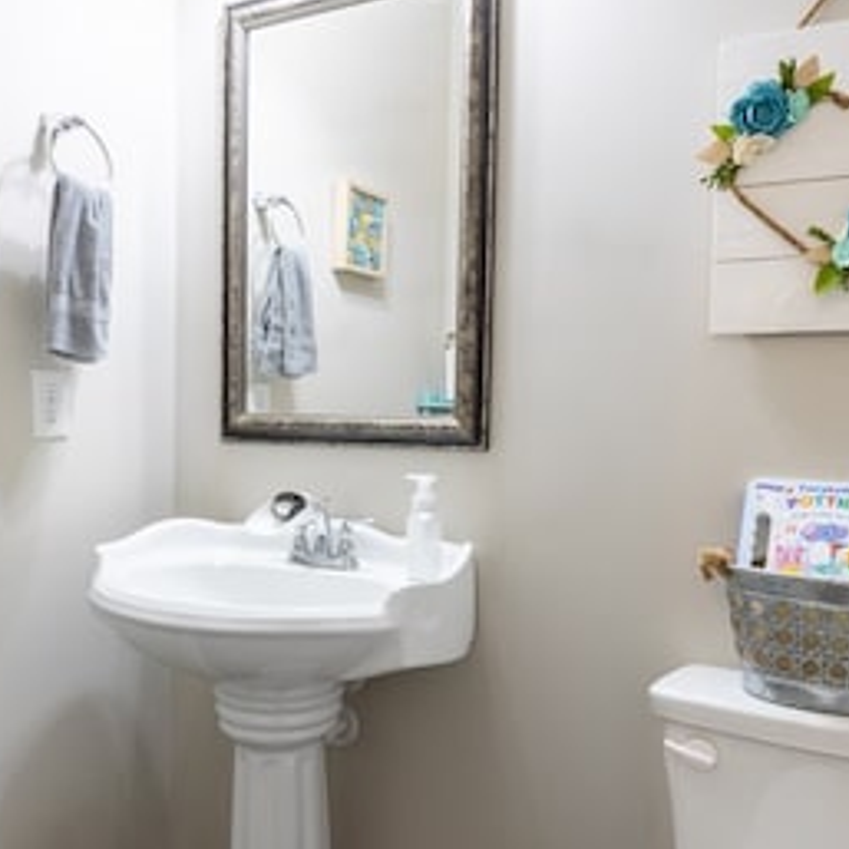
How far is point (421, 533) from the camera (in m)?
1.422
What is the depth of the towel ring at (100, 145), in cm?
154.4
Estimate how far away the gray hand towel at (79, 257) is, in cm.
147.9
